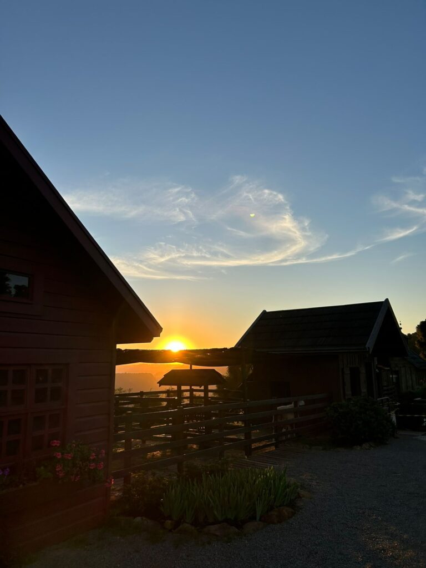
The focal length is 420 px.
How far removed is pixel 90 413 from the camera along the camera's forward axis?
22.9 ft

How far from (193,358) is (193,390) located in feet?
14.0

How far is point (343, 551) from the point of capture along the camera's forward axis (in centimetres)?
565

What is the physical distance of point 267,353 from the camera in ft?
45.8

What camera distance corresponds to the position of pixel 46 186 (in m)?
6.14

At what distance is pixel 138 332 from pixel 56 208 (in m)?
2.93

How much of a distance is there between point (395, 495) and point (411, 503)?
0.59 m

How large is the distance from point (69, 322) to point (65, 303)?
318 mm

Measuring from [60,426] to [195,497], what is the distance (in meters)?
2.42

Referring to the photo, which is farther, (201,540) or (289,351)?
(289,351)

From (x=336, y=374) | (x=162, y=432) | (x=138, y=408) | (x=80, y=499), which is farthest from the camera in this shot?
(x=336, y=374)

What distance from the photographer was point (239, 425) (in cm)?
1794

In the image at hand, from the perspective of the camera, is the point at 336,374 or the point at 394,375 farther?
the point at 394,375

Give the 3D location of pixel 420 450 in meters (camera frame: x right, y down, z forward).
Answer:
(6.45, 5.17, 13.01)

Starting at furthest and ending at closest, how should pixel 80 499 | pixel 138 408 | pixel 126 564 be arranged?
pixel 138 408 > pixel 80 499 > pixel 126 564

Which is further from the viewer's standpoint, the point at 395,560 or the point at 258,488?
the point at 258,488

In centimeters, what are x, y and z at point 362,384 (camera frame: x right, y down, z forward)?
(659, 442, 1842)

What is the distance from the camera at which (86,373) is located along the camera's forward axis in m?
7.04

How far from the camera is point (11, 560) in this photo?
17.5 ft

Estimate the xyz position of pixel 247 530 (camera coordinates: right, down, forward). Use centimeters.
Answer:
(52, 371, 630)

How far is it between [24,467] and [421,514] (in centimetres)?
645

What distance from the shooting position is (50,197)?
6.19 m

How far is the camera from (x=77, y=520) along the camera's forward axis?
21.0ft
